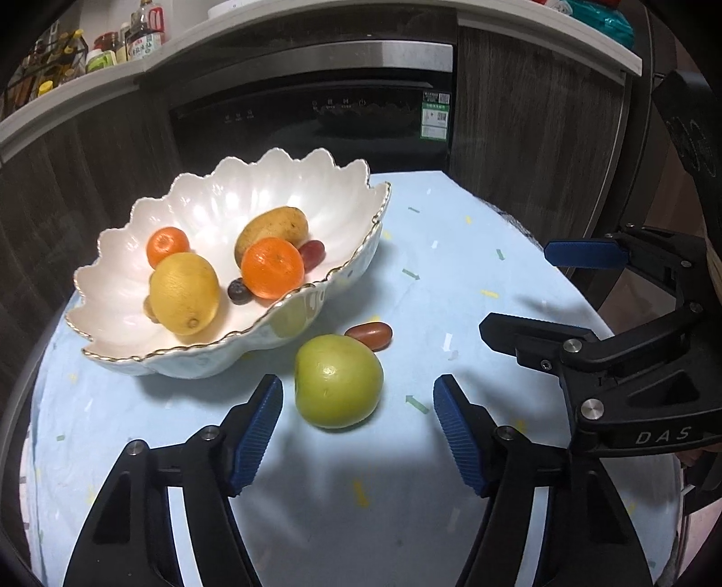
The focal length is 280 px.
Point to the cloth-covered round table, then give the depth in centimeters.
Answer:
(451,280), 21.7 centimeters

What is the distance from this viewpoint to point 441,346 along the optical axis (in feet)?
0.58

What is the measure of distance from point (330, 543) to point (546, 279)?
0.26 meters

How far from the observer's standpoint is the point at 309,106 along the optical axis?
1.257 ft

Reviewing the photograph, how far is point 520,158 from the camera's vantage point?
1.189 ft

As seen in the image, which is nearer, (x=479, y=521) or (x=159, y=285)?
(x=479, y=521)

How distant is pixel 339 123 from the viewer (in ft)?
1.32

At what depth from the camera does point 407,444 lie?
0.439 feet

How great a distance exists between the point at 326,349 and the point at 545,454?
102 millimetres

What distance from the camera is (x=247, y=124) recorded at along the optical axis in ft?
1.38

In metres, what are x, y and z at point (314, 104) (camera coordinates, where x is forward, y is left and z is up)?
(0.379, 0.074, 0.348)

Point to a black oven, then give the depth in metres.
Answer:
(316,113), 0.392 metres

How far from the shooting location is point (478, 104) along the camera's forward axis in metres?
0.32

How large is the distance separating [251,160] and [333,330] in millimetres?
475

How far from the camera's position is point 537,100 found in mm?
278

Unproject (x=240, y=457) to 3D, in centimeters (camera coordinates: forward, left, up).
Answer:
(6.8, 3.5, -4.5)

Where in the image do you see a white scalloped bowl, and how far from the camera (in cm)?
(136,212), 22.2 cm

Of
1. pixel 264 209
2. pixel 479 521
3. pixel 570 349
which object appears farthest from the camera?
pixel 264 209

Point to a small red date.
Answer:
[370, 335]

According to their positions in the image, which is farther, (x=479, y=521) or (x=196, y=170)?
(x=196, y=170)

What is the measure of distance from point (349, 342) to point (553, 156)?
48.1 cm

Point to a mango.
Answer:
[272,228]

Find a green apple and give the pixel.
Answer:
[337, 380]
